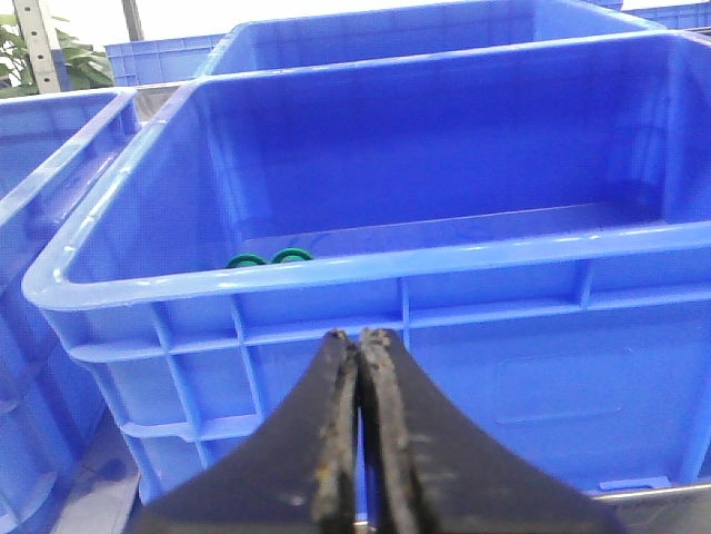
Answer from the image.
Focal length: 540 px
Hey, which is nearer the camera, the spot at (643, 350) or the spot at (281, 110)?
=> the spot at (643, 350)
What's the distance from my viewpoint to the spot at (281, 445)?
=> 70 millimetres
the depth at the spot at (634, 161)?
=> 518 millimetres
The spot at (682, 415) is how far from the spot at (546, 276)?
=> 114 millimetres
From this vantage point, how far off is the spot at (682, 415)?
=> 254 millimetres
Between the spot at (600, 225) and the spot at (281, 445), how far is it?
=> 500 millimetres
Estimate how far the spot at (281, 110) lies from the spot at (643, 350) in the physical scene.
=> 347 millimetres
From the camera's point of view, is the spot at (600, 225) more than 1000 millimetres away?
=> no
